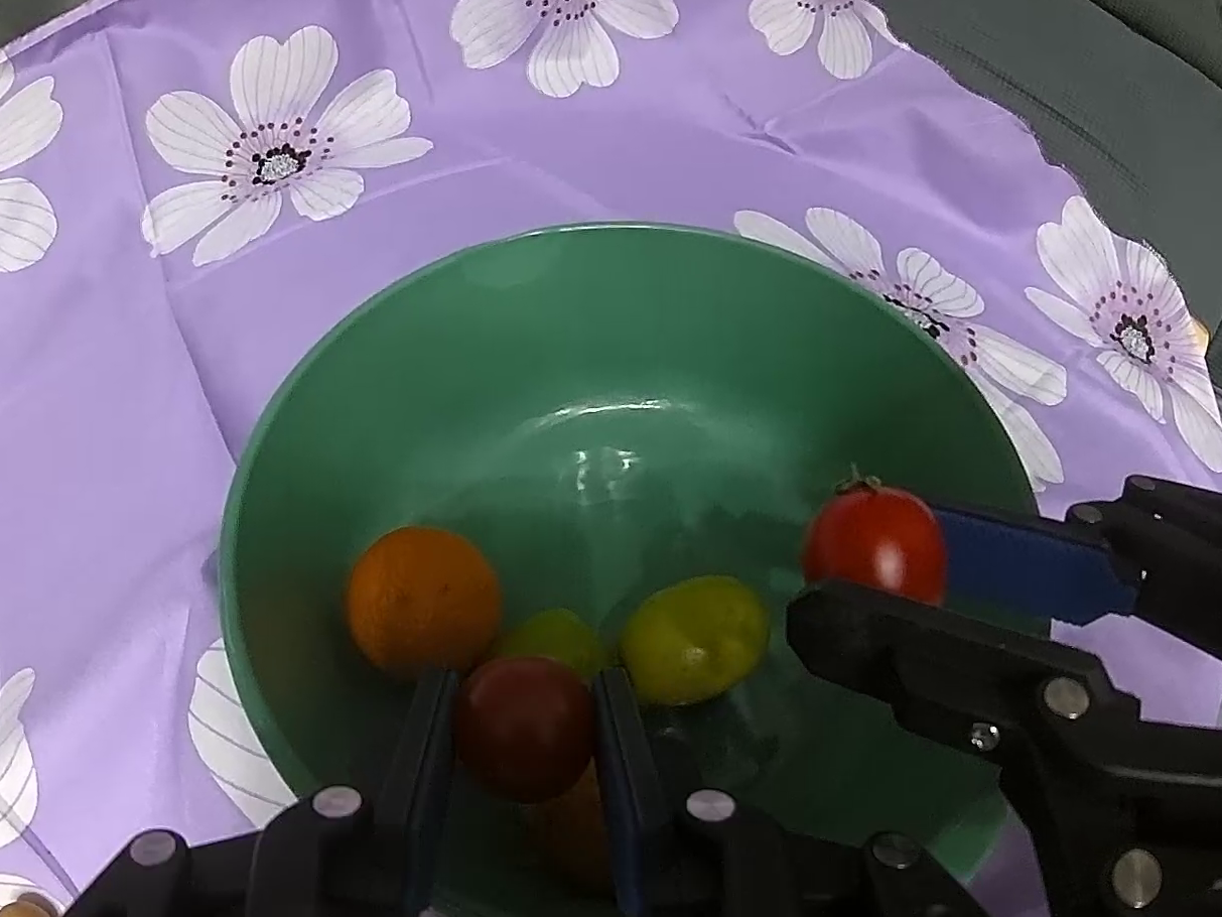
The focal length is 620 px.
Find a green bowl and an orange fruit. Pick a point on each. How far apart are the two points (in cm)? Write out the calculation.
Green bowl: pixel (632, 328), depth ≈ 20.6 cm
Orange fruit: pixel (422, 600), depth ≈ 15.9 cm
Difference in the image plane ≈ 10.9 cm
Depth difference = 20.6 - 15.9 = 4.7 cm
Straight-line distance = √(difference in the image plane² + depth difference²) = √(10.9² + 4.7²) = 11.9 cm
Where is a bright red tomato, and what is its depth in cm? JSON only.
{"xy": [878, 549], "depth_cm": 8.8}
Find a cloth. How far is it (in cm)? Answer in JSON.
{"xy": [78, 499], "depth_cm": 22.8}
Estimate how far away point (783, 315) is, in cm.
18.4
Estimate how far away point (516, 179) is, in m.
0.358
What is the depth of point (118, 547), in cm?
21.0
